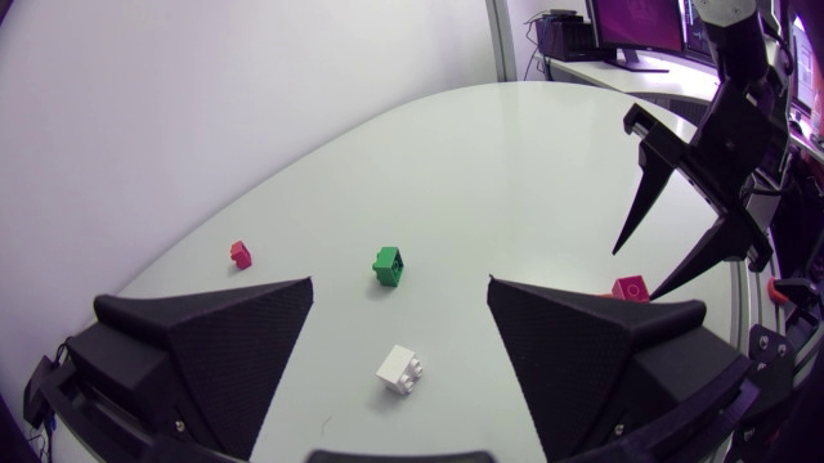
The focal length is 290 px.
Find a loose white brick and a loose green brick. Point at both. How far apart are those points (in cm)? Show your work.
Loose white brick: pixel (401, 371), depth ≈ 20.3 cm
Loose green brick: pixel (389, 265), depth ≈ 30.0 cm
Difference across the image ≈ 6.8 cm
Depth difference = 30.0 - 20.3 = 9.7 cm
Distance = sqrt(difference across the image^2 + depth difference^2) = sqrt(6.8^2 + 9.7^2) = 11.8 cm
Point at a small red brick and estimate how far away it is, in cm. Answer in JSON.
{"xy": [241, 252], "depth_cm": 38.8}
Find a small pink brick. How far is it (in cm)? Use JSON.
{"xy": [630, 286], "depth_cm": 20.6}
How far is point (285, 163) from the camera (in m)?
0.700
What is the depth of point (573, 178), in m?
0.391
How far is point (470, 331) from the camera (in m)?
0.249
